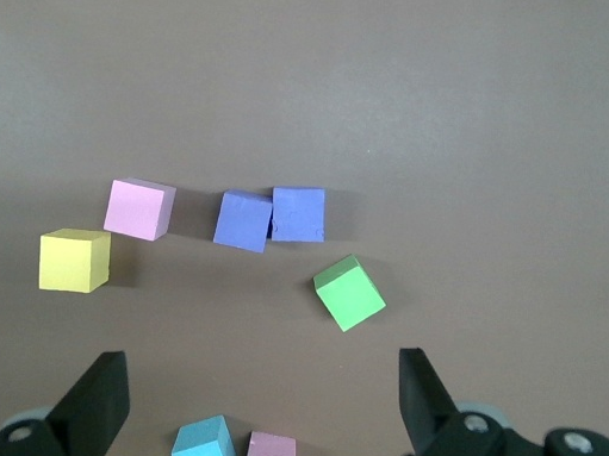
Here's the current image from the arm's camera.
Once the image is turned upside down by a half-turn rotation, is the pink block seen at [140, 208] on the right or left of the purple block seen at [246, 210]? right
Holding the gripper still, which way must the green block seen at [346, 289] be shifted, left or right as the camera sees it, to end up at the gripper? left
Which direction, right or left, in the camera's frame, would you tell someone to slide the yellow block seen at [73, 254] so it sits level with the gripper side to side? right
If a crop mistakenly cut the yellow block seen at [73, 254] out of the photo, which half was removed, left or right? left
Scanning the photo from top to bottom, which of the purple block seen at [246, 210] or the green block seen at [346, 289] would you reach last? the green block
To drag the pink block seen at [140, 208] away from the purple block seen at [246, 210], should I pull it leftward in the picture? yes
